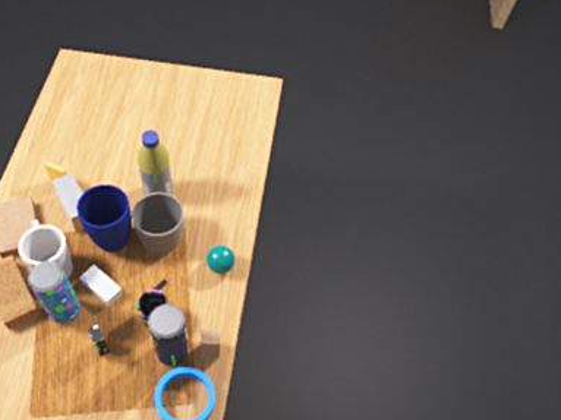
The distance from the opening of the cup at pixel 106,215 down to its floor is 103 millimetres.
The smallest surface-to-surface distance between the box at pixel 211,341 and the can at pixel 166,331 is 21 millimetres.
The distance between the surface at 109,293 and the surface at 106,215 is 154 millimetres.
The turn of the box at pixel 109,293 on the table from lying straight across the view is 39°.
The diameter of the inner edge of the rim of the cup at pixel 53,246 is 66 millimetres.
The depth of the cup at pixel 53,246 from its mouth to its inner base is 80 millimetres.
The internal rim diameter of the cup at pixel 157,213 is 83 millimetres.
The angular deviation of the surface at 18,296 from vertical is 90°.
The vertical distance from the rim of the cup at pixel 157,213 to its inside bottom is 72 millimetres.
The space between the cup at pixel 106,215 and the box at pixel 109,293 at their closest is 34 millimetres.
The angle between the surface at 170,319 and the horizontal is 0°.
